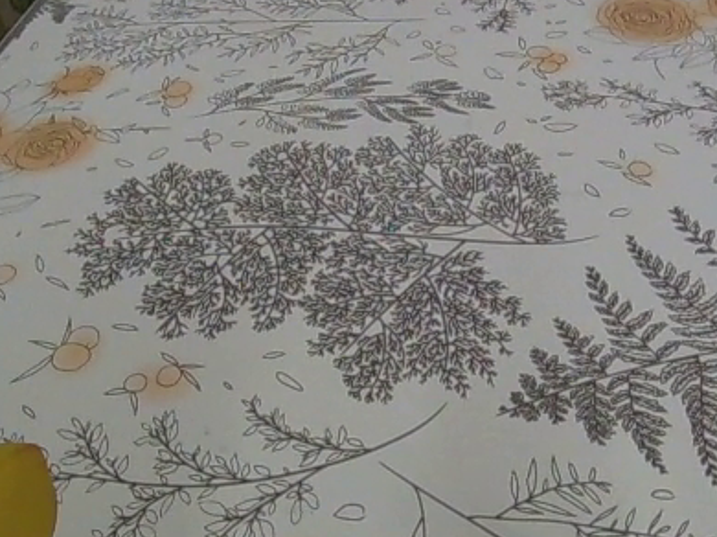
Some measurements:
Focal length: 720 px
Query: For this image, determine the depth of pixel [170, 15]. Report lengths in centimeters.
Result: Pixel [170, 15] has a depth from the camera of 32.0 cm.
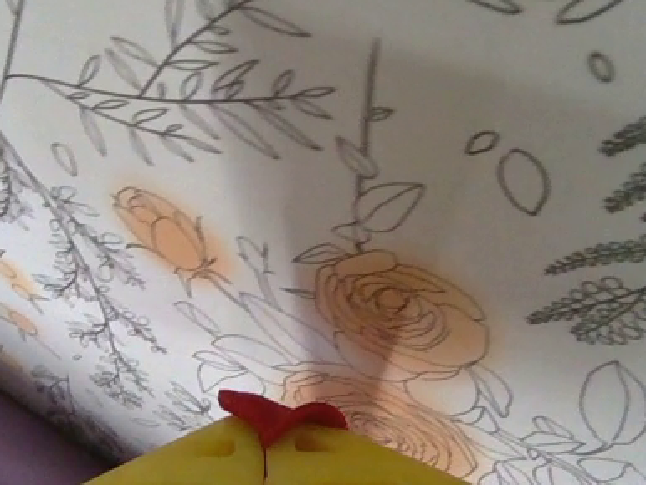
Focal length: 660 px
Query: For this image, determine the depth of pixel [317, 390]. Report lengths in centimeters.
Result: Pixel [317, 390] has a depth from the camera of 12.7 cm.
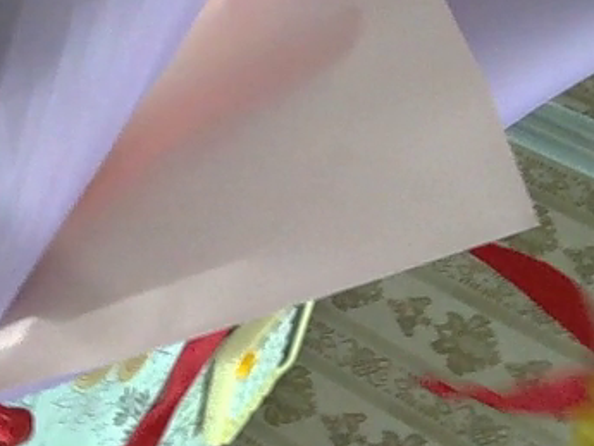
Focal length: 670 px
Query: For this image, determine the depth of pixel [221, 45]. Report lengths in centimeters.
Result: Pixel [221, 45] has a depth from the camera of 13.3 cm.
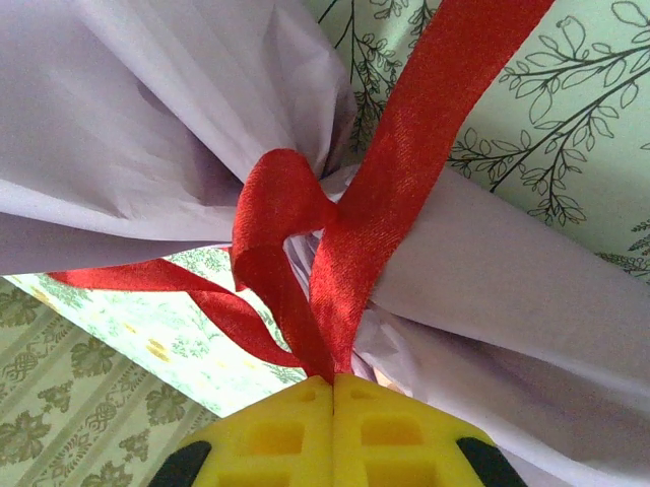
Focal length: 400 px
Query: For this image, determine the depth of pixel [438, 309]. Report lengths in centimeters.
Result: Pixel [438, 309] has a depth from the camera of 9.5 cm.
